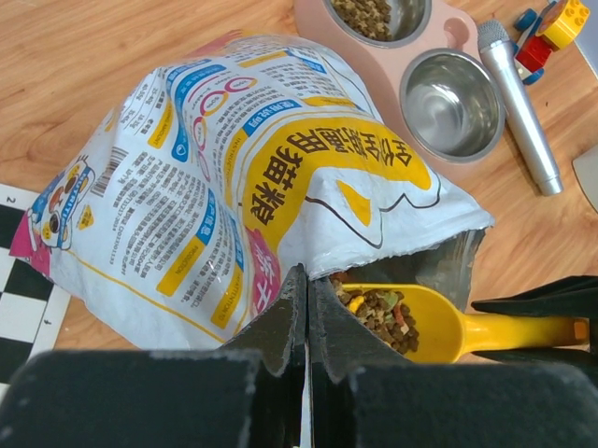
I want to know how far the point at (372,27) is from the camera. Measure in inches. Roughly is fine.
18 in

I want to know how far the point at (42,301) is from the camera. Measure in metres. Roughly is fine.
0.37 m

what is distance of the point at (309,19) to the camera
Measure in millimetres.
449 mm

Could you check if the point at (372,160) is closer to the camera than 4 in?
No

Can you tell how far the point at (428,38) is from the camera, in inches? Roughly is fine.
18 in

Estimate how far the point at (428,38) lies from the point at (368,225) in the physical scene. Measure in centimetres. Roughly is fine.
38 cm

